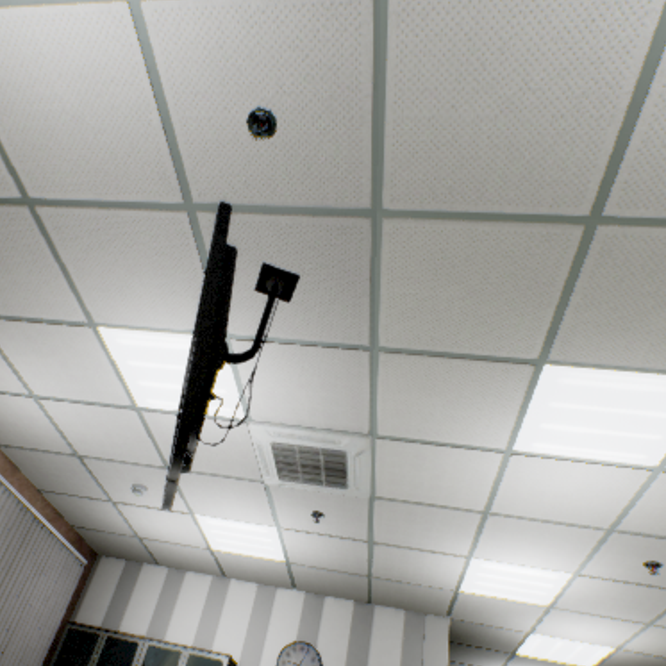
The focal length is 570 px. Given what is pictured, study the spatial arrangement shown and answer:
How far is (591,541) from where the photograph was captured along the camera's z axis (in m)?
5.06

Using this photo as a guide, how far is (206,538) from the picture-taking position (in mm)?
6627

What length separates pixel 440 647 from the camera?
6.87 metres

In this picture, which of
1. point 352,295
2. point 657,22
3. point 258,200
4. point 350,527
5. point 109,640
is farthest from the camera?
point 109,640

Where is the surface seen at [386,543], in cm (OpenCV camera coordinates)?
(55, 223, 585)

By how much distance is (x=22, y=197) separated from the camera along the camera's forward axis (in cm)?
326

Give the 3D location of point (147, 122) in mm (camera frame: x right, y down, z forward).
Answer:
(-906, -996, 2816)

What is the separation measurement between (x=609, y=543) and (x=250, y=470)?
127 inches

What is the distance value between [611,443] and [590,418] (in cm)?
33

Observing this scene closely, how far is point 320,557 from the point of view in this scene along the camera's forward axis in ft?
21.0

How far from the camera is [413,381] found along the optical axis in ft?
12.7

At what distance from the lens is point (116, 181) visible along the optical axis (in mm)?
3083

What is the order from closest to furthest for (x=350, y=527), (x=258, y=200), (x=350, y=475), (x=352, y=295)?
(x=258, y=200), (x=352, y=295), (x=350, y=475), (x=350, y=527)

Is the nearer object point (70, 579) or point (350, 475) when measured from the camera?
point (350, 475)

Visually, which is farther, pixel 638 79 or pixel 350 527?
pixel 350 527

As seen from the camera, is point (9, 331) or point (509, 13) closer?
point (509, 13)

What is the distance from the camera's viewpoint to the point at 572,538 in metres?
5.07

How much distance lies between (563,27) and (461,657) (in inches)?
337

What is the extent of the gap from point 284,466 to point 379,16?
11.5 ft

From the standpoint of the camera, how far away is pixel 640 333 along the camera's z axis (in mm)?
3292

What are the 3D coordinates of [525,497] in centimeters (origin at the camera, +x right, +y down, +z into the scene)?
(156, 137, 470)

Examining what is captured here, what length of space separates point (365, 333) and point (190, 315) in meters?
1.16

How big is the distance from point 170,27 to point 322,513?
4364mm
